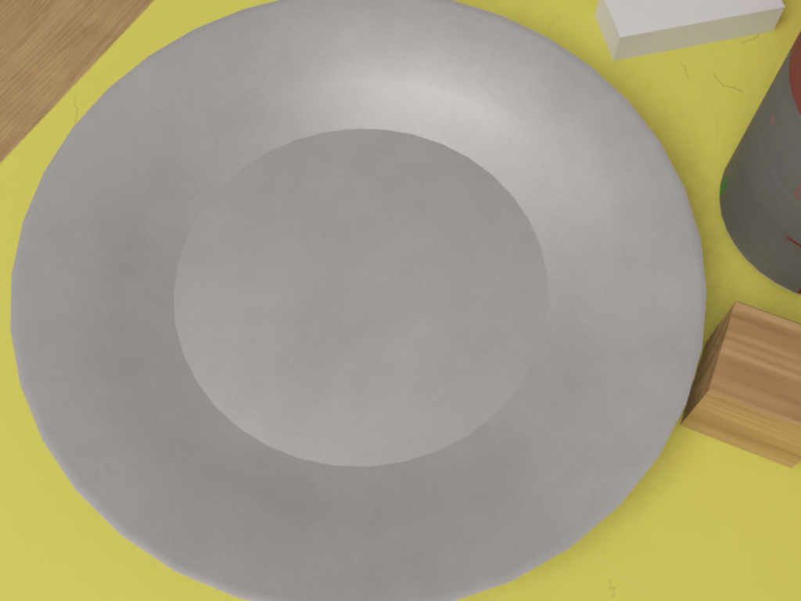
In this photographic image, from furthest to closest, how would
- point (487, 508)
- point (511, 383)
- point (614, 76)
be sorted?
point (614, 76), point (511, 383), point (487, 508)

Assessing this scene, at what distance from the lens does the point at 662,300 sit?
1.064 ft

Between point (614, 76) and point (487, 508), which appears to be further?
point (614, 76)

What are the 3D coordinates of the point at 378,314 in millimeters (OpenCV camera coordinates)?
(-7, 5, 339)

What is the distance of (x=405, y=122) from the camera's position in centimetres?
37.1

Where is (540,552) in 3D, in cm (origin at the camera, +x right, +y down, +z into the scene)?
(4.0, 7.2, 28.5)

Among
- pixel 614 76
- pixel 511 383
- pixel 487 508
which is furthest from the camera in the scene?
pixel 614 76

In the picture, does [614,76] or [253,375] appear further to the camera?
[614,76]

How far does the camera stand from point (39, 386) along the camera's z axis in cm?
30.7

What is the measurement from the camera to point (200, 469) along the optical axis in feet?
1.013

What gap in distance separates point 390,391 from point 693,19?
18.8 centimetres

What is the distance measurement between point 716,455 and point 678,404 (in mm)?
32

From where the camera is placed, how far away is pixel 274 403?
32.5 centimetres

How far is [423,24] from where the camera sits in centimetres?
37.1

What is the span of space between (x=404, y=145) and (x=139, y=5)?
1.267 meters

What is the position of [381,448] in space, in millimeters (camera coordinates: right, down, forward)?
(-6, 48, 319)

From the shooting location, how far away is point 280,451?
0.318m

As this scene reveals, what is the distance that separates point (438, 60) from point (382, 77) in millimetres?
22

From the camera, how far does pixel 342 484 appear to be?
1.021 feet

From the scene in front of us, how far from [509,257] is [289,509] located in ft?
0.381

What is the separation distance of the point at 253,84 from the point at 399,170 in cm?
6.4

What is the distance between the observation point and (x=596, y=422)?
311 millimetres
